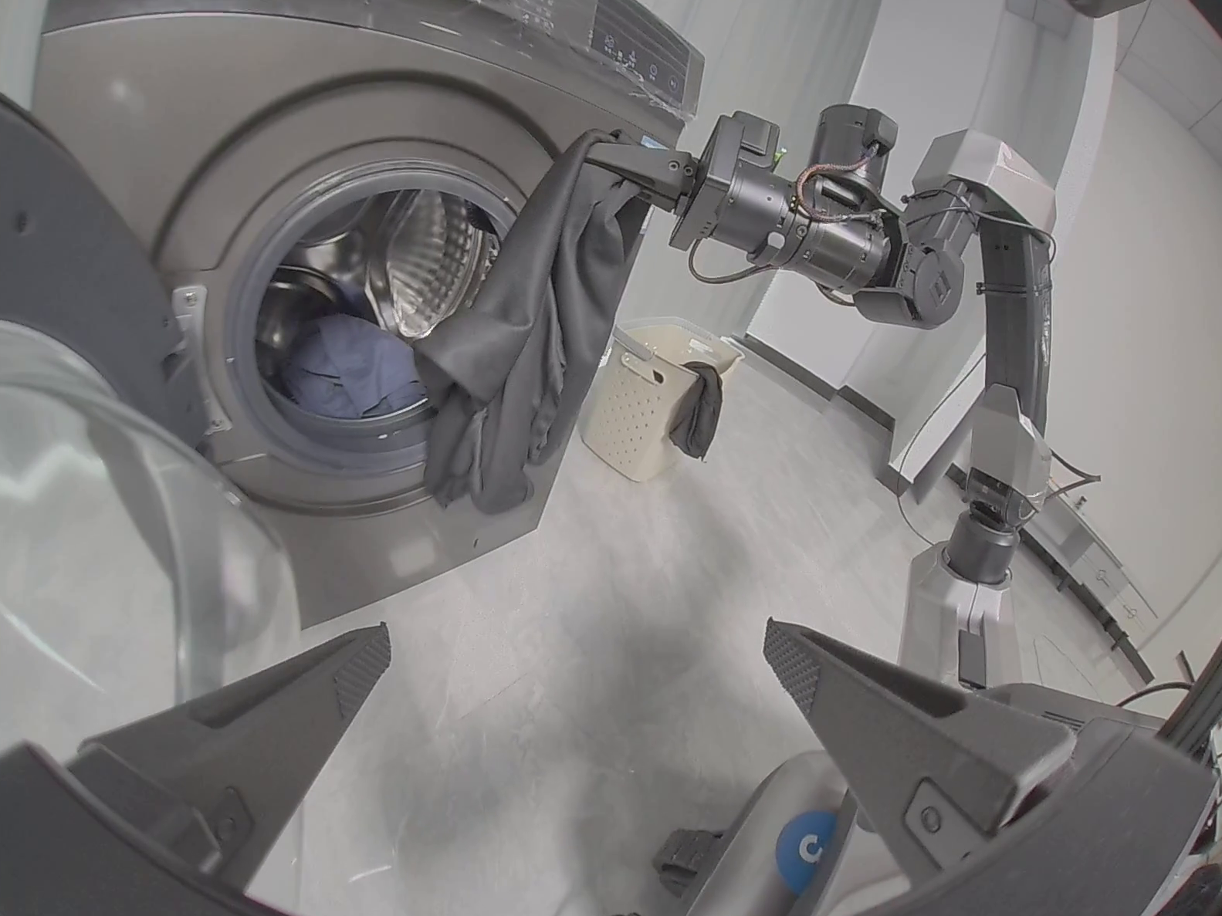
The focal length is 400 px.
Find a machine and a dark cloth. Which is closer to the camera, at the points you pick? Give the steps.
Machine: at (262, 147), depth ≈ 19.3 cm
Dark cloth: at (695, 423), depth ≈ 87.6 cm
Comparison: 19.3 < 87.6
Answer: machine
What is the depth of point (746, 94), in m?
1.16
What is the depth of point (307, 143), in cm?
21.2
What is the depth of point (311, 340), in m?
0.51
